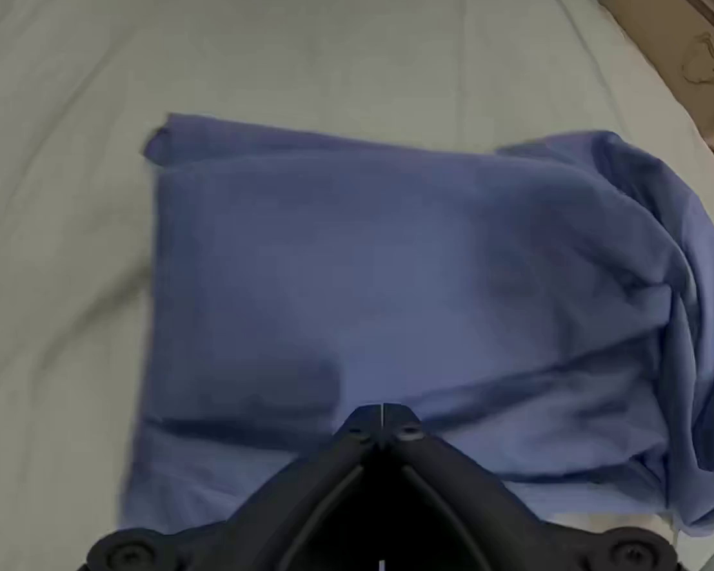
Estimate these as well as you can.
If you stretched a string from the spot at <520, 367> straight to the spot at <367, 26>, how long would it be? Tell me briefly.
Best guess: 28.9 cm.
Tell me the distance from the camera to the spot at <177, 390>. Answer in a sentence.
It's roughly 13.8 cm from the lens.
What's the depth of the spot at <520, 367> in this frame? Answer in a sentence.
The spot at <520, 367> sits about 17.4 cm away.
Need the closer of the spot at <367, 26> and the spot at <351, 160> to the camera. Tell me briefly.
The spot at <351, 160>, by the look of it.
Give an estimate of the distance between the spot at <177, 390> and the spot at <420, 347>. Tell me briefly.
Around 10.9 cm, point to point.
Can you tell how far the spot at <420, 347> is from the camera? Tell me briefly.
Roughly 16.7 cm from the viewpoint.
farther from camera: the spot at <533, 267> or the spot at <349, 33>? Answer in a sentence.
The spot at <349, 33> is farther.
